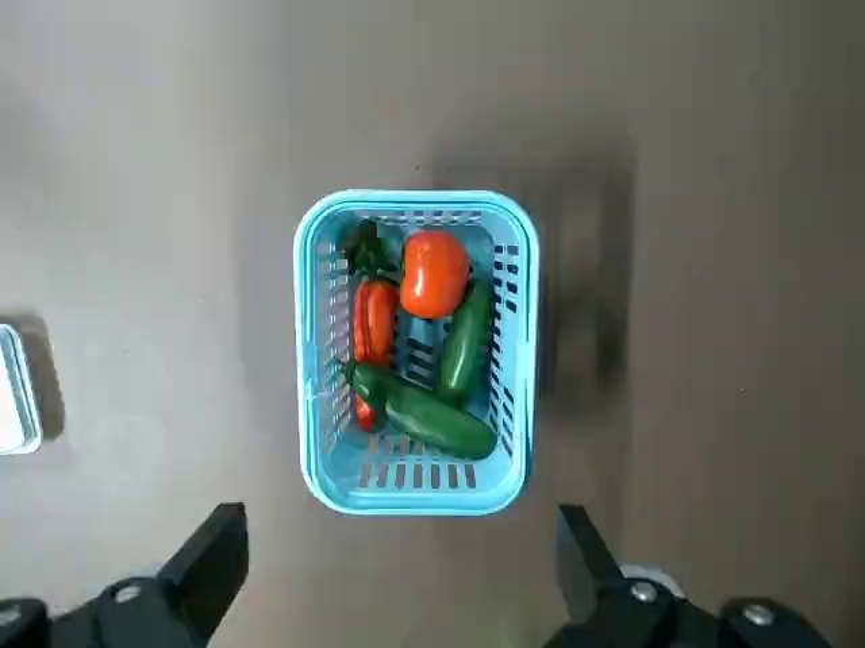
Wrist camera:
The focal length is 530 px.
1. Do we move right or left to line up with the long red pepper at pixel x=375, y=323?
Left
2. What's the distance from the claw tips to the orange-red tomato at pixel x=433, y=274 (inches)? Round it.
14 inches
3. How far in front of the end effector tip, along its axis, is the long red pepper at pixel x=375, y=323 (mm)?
390 millimeters
